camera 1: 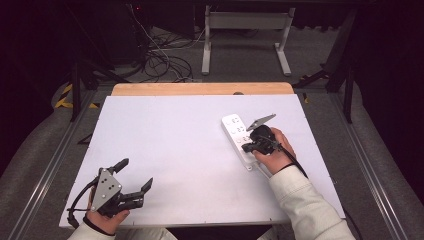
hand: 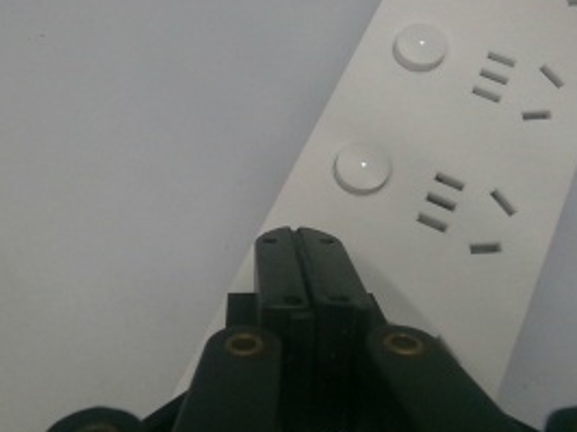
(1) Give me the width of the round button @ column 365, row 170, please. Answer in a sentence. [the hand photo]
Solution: A grasp on the round button @ column 365, row 170 requires a jaw opening of about 0.014 m.
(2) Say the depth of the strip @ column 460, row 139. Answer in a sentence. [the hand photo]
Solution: The camera is separated from the strip @ column 460, row 139 by 0.125 m.
